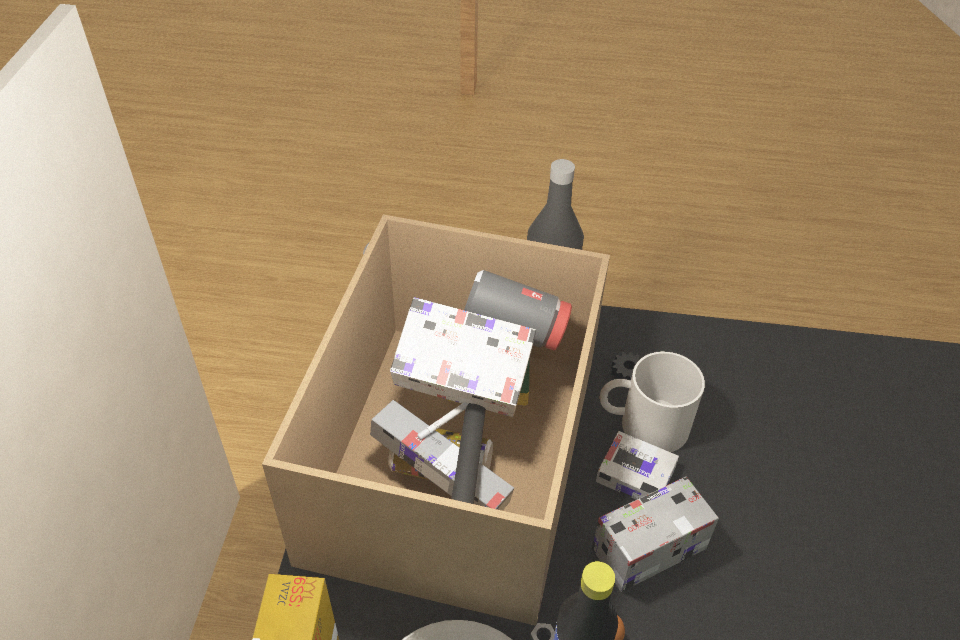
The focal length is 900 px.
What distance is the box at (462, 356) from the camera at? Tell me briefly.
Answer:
It's 1.08m away.
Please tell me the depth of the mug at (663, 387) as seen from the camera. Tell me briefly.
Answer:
Its depth is about 1.24m.
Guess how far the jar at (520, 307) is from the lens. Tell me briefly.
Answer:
1.11m from the camera.
